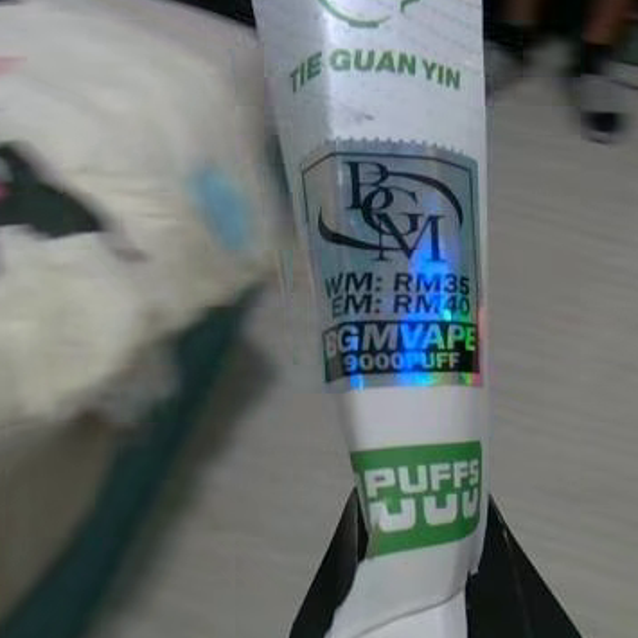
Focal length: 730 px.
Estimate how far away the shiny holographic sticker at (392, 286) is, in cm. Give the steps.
Real size ~ 2.5 cm
Edges: (388, 142), (396, 385)
Apparent size = sqrt((396 - 388)**2 + (385 - 142)**2) = 243 px
Distance from the camera = focal length * real size / apparent size = 730 * 2.5 / 243 = 7.5 cm
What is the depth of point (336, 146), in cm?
7.3
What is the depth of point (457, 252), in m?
0.073
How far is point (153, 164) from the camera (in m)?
0.604
